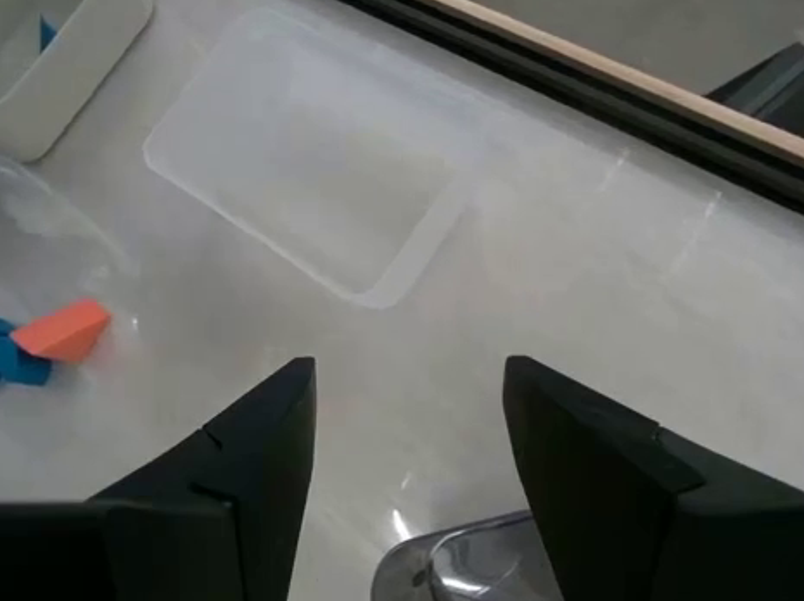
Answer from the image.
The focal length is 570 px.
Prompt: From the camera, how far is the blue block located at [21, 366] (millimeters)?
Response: Roughly 379 mm.

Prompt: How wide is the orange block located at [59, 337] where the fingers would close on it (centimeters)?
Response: I'd estimate 3.7 cm.

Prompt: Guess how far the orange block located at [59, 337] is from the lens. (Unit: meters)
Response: Approximately 0.371 m.

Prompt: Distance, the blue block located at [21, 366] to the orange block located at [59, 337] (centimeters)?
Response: Roughly 3.8 cm in a straight line.

